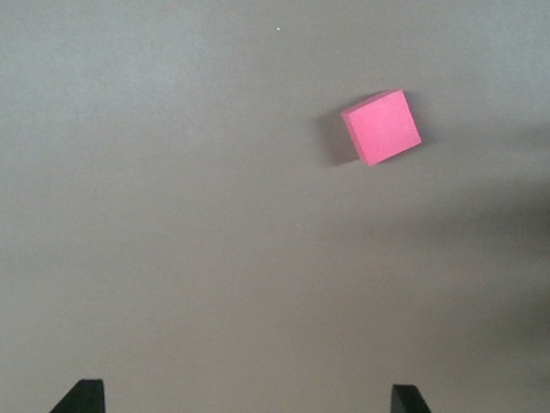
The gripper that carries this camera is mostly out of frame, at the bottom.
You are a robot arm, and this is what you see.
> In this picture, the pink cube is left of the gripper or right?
Right.
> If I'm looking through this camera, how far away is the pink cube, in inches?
Around 19.6 in.
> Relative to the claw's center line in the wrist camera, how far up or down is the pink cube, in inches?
5.3 in up.
